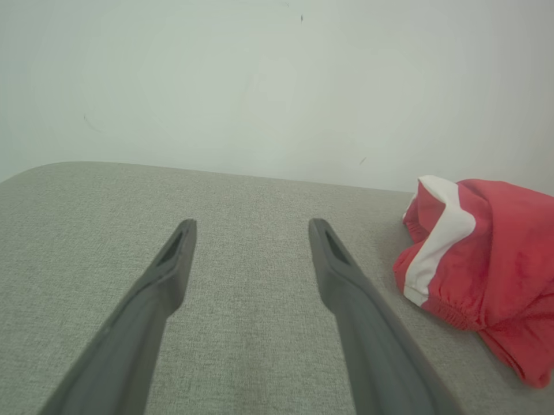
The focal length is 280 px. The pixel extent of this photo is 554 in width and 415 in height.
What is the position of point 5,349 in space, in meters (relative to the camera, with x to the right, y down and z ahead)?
(-0.178, 0.093, 0.154)

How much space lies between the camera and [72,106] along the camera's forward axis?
0.523 meters

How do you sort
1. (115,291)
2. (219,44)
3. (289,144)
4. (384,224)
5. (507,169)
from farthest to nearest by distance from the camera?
(507,169) → (289,144) → (219,44) → (384,224) → (115,291)

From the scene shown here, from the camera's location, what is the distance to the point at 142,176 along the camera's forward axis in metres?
0.393

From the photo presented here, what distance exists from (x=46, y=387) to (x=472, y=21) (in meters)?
0.769

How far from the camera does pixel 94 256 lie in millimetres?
231

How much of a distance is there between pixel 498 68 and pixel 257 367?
703 mm

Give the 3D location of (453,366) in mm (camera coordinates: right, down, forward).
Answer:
(128, 116, 205)

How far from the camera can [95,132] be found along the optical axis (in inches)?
21.64

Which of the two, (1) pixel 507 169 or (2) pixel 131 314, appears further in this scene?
(1) pixel 507 169

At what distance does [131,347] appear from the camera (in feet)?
0.192

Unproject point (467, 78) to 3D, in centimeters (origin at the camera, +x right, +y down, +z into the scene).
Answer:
(37.0, -25.2, 57.6)

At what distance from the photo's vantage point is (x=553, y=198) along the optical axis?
0.785 feet

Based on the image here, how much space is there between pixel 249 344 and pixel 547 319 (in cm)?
21.0

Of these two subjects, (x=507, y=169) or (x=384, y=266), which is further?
(x=507, y=169)

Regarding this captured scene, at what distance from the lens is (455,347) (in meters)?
0.218

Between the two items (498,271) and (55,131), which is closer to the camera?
(498,271)

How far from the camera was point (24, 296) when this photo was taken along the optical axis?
0.611ft

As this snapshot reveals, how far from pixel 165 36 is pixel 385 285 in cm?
53.9

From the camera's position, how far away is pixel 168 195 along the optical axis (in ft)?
1.131

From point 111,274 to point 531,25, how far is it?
798 mm

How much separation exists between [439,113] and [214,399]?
25.80 inches

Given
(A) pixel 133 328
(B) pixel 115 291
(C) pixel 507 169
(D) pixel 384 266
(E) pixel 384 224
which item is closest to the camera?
(A) pixel 133 328
